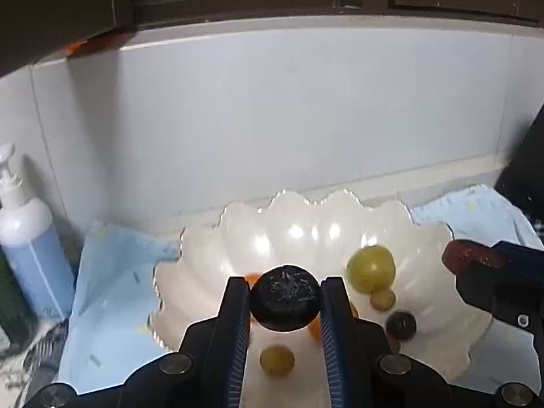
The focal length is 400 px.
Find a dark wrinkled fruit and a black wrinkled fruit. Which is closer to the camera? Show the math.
Dark wrinkled fruit: pixel (399, 324), depth ≈ 32.0 cm
Black wrinkled fruit: pixel (283, 297), depth ≈ 11.8 cm
Comparison: 11.8 < 32.0
Closer to the camera: black wrinkled fruit
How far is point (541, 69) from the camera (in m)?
0.524
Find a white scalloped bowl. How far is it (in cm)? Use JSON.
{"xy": [312, 236], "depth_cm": 43.5}
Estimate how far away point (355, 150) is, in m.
0.470
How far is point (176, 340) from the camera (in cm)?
28.1
